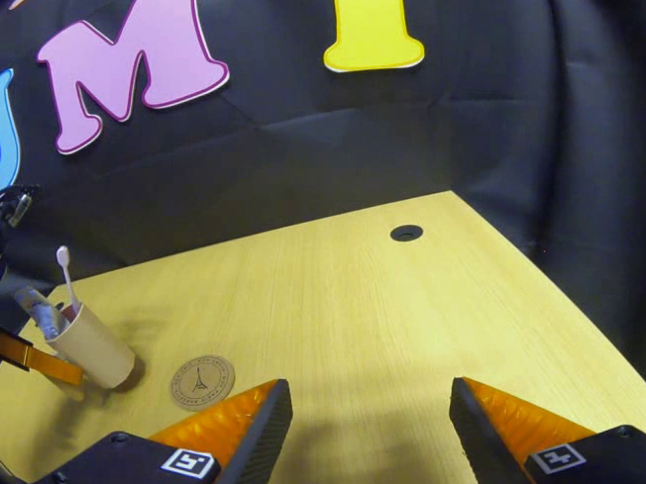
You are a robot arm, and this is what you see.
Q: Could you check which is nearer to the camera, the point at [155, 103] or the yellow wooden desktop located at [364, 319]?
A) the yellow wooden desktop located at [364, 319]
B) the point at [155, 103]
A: A
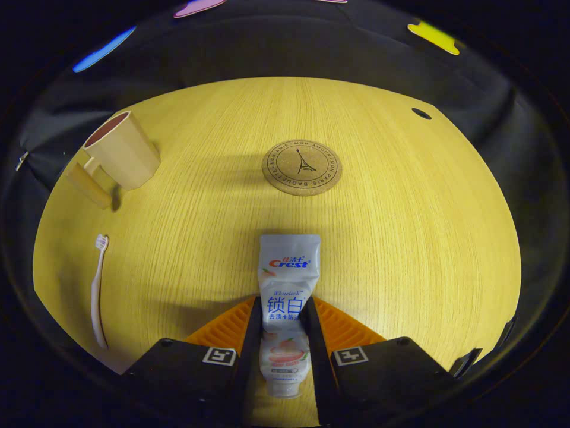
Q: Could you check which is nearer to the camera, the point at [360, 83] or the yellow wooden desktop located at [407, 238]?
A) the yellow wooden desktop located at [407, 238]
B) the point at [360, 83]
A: A
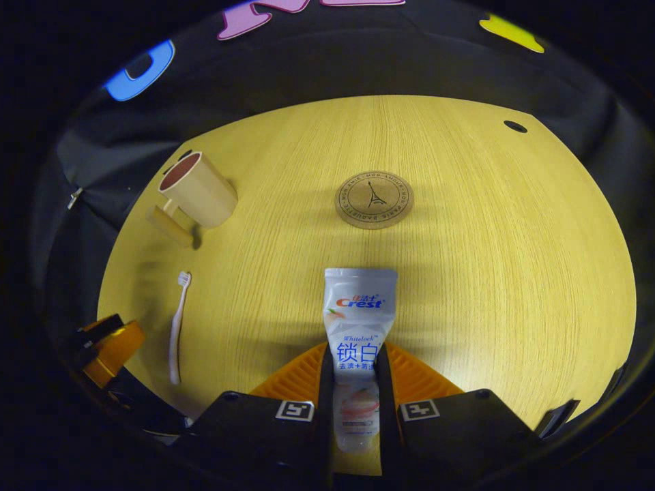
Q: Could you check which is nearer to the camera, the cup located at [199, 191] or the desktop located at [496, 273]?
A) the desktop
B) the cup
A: A
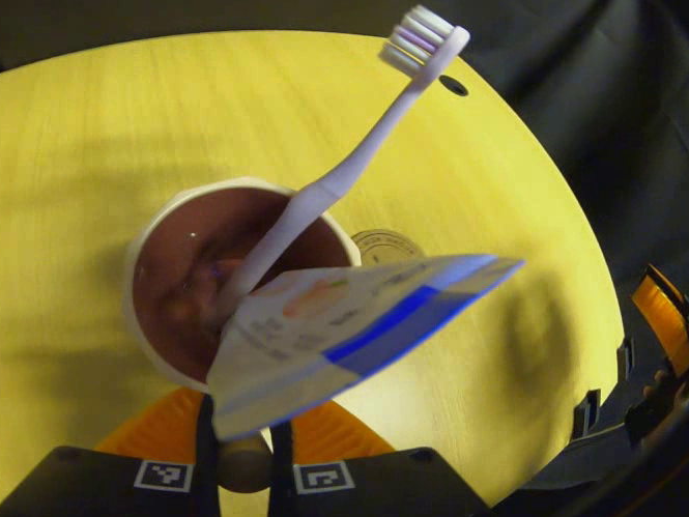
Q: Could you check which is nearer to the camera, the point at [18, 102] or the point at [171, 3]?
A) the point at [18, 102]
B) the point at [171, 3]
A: A
